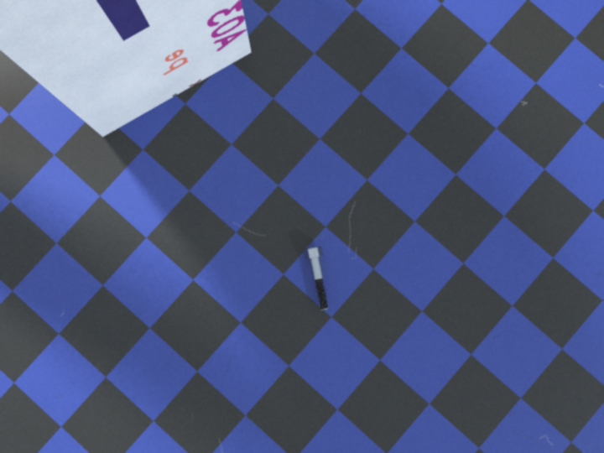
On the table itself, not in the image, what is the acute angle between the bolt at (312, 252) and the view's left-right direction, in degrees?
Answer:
79
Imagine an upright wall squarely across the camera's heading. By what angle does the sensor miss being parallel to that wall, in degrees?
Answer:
84
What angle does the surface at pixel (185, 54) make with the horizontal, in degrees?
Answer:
90
